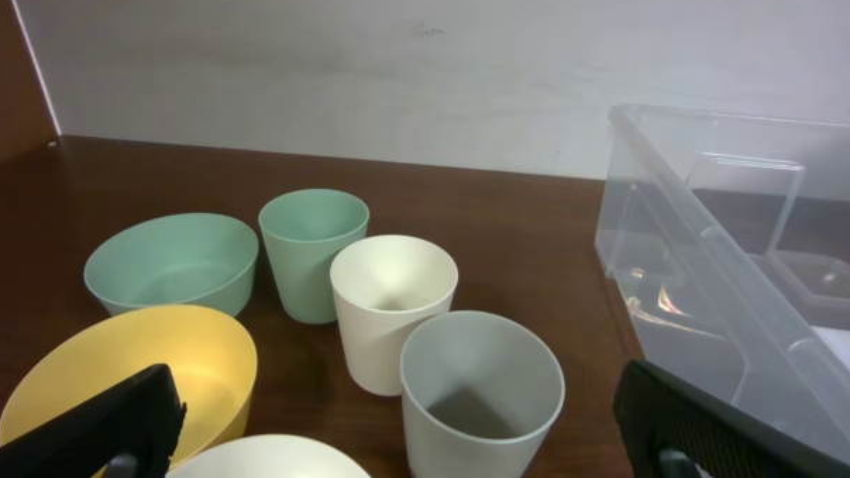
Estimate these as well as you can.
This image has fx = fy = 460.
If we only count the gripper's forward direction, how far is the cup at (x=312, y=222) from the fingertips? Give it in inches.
10.4 inches
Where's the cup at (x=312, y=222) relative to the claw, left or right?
Left
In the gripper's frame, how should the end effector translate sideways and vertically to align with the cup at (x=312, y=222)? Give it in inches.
Left: 2.9 inches, down: 3.5 inches
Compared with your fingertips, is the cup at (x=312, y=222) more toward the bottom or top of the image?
Top
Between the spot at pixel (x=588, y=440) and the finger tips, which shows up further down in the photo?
The spot at pixel (x=588, y=440)
